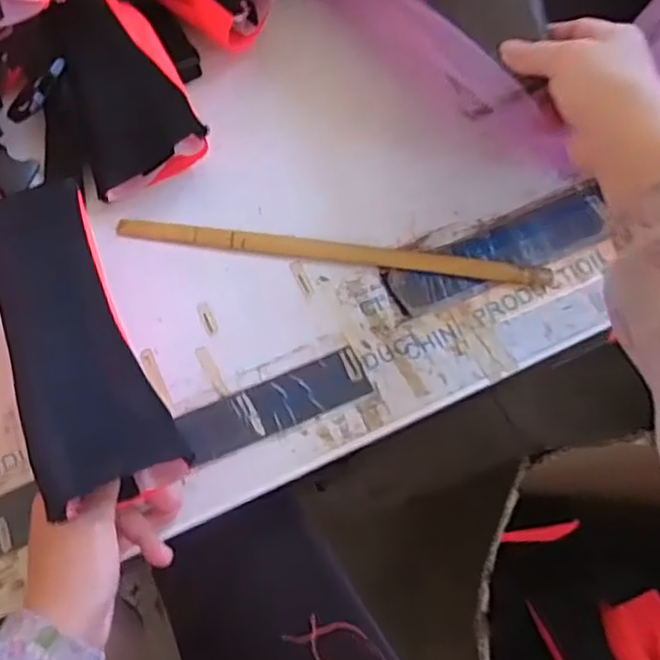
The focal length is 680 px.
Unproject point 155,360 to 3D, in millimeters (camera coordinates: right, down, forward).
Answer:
(-136, 22, 505)

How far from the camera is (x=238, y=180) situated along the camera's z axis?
56.5 cm

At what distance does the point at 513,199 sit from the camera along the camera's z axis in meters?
0.583

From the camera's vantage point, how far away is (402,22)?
535mm

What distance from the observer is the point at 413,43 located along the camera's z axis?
531 mm

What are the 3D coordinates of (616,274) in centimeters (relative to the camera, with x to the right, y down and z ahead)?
(14.9, -3.4, 41.0)

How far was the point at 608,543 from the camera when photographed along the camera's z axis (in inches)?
41.92

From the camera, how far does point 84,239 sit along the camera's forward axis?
0.451m

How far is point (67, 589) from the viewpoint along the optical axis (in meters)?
0.379

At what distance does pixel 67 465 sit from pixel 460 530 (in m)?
0.952

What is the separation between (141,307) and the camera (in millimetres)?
516

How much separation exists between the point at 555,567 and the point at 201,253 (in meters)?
0.791

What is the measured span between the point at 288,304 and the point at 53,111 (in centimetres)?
25.9

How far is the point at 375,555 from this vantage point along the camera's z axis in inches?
51.27

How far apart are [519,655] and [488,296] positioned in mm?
676

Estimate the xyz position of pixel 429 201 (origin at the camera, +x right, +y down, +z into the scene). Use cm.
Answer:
(7.4, -10.8, 57.1)

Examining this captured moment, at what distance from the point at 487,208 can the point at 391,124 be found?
0.341 ft
